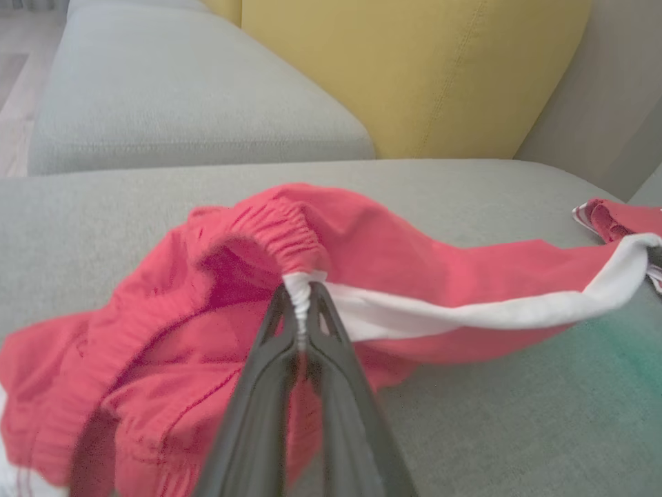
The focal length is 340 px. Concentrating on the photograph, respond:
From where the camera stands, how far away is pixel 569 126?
2.274 feet

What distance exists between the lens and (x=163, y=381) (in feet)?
0.388

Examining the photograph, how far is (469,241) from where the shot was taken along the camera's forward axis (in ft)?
1.046

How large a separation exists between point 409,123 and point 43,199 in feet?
1.870

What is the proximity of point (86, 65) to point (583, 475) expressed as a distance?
82.1 centimetres

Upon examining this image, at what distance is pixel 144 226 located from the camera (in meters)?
0.246

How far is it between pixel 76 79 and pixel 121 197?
1.332ft

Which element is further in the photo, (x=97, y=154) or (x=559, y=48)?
(x=559, y=48)

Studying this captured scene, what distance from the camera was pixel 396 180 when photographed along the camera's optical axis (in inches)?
15.81

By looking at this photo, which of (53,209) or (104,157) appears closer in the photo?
(53,209)

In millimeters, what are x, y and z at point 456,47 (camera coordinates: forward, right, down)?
(548, 193, -311)

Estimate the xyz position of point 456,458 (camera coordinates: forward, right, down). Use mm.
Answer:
(172, 64, 108)

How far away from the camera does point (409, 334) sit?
0.132 m

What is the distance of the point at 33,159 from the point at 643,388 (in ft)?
2.242

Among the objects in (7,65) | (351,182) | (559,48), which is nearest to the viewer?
(351,182)

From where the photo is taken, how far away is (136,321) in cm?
13.4

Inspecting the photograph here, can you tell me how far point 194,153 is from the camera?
18.64 inches

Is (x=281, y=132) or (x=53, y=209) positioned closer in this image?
(x=53, y=209)

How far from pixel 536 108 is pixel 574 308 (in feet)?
2.160

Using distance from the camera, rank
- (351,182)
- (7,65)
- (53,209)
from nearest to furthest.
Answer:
1. (53,209)
2. (351,182)
3. (7,65)

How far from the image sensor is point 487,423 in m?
0.190

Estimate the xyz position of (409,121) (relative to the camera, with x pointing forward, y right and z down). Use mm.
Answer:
(634, 142, -230)

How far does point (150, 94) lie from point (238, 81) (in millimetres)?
169
